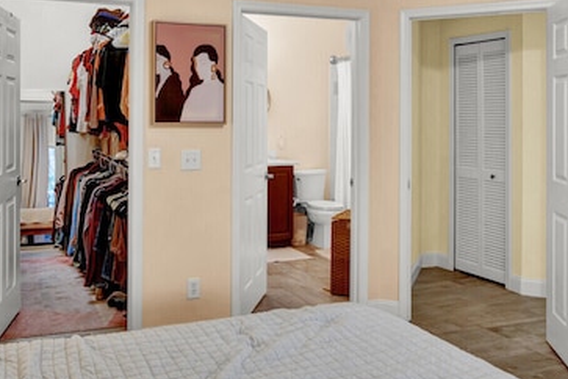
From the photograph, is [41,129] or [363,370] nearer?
[363,370]

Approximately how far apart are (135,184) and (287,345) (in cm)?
163

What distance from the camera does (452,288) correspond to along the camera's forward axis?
16.2 ft

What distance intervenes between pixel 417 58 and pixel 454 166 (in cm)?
104

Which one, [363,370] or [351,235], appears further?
[351,235]

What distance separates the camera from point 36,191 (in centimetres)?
634

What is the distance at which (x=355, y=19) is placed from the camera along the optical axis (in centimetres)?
382

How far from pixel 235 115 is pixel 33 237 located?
144 inches

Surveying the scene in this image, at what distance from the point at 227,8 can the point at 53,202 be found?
12.9 feet

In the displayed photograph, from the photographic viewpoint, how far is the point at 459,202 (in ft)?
17.9

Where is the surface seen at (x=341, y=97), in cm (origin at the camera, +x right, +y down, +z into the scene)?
(62, -99, 633)

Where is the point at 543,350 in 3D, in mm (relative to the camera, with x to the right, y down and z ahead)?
(1504, 923, 3691)

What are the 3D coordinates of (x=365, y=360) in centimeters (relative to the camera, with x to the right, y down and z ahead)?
(25, 53, 192)

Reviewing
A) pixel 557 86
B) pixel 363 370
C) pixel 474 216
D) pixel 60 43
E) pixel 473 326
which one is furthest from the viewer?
pixel 60 43

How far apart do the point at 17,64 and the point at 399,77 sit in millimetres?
2550

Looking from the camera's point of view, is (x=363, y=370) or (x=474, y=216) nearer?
(x=363, y=370)

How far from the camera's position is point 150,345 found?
2.00 metres

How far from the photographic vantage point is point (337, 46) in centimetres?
642

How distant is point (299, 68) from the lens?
6753 millimetres

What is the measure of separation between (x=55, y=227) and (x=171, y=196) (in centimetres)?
323

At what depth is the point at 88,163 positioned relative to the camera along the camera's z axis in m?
5.93

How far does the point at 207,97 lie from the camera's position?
3.40 metres

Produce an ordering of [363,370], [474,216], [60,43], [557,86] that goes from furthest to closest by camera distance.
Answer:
1. [60,43]
2. [474,216]
3. [557,86]
4. [363,370]
